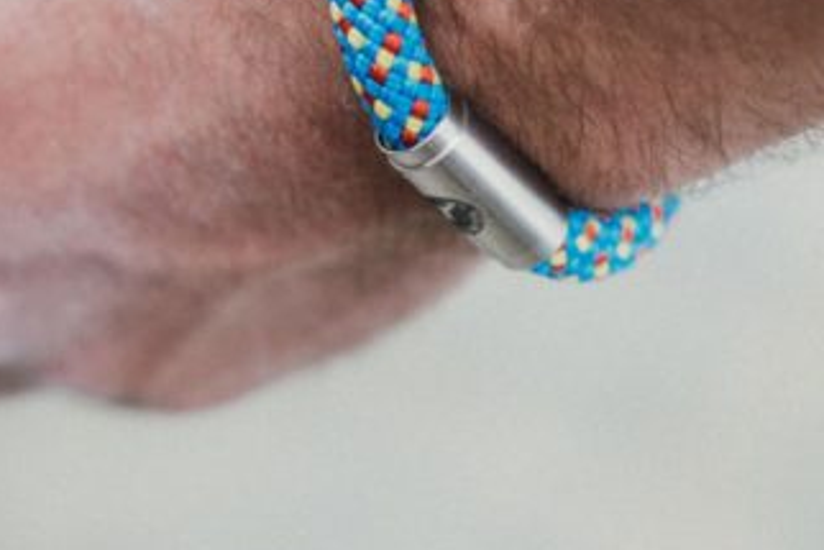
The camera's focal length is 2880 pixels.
Judging by eye, the silver metal clasp seen at (484, 188) is 38.1 cm from the camera.
The vector from point (653, 116) to the silver metal clasp seen at (484, 188) has a length of 2.4 cm.
Between point (190, 190) and point (336, 208), the distance is 2.1 cm.
